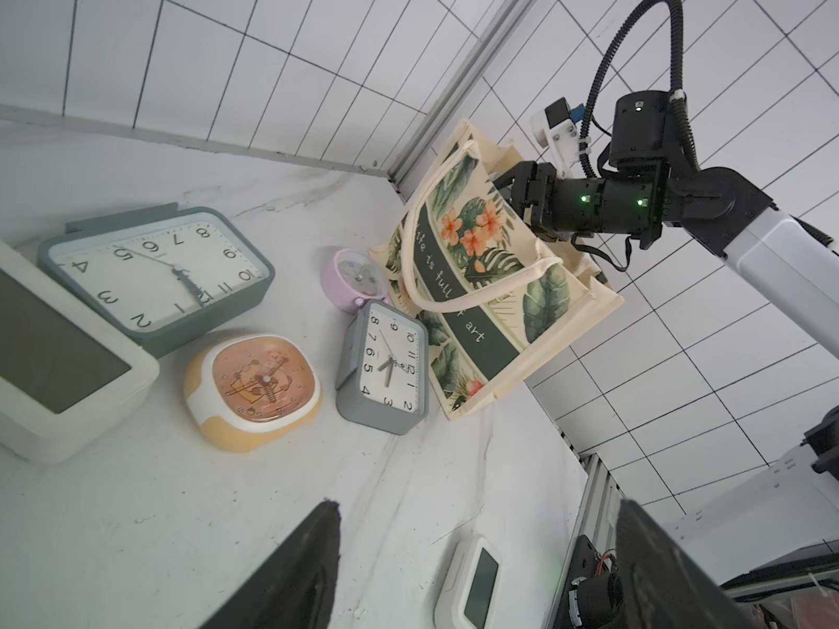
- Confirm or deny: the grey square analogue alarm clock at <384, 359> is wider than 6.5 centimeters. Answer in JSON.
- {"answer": true}
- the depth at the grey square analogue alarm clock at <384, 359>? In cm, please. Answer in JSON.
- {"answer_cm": 42.5}
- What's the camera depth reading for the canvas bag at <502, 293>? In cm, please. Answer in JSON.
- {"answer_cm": 38.8}
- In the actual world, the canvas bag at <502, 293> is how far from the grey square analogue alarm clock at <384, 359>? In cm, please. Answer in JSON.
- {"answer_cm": 16.1}
